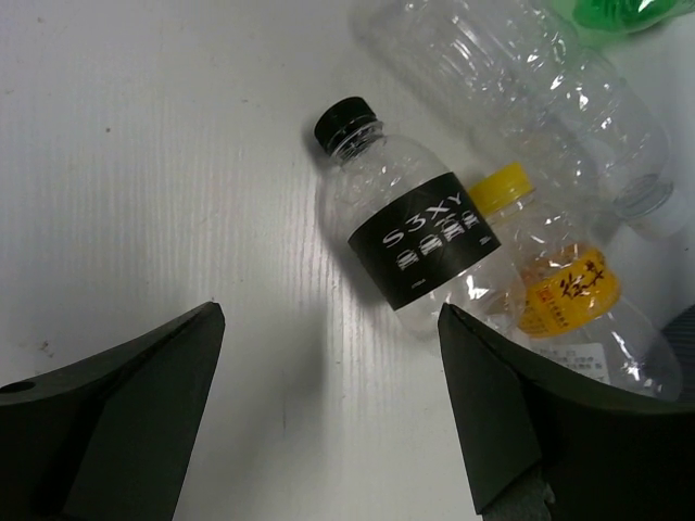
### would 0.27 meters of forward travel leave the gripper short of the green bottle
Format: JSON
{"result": false}

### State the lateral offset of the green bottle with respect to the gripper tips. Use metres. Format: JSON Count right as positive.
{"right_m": 0.159}

